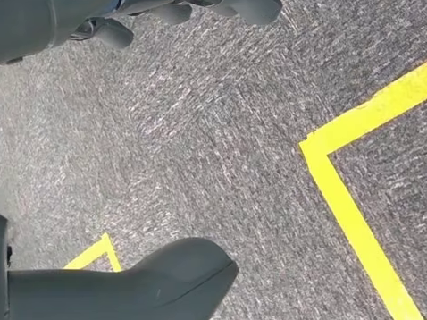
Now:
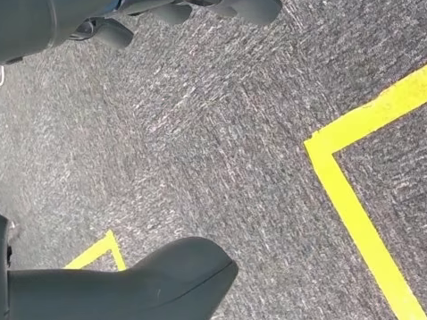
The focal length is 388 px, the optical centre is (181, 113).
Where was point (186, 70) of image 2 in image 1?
[181, 72]
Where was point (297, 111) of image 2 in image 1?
[292, 112]
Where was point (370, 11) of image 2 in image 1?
[364, 13]
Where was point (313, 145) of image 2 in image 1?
[308, 146]
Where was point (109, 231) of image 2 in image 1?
[105, 234]
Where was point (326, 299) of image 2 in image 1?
[322, 300]
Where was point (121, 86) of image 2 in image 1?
[117, 88]
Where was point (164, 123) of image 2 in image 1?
[160, 125]
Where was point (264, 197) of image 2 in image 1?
[260, 198]
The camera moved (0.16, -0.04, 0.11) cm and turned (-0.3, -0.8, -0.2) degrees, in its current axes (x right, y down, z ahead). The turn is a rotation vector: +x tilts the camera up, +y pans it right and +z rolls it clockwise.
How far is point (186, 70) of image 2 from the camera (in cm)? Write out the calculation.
In image 1: (181, 72)
Lens distortion: small
Corrected for the turn = (181, 72) rotated by (0.3, 0.8, 0.2) degrees = (187, 70)
Disparity in x = 187 − 186 = 1 px, too small to triangulate
Depth by eye ≈ 78.5 cm
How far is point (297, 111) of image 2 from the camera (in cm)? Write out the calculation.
In image 1: (292, 112)
Lens distortion: small
Corrected for the turn = (292, 112) rotated by (0.3, 0.8, 0.2) degrees = (298, 110)
Disparity in x = 298 − 297 = 1 px, too small to triangulate
Depth by eye ≈ 62.9 cm
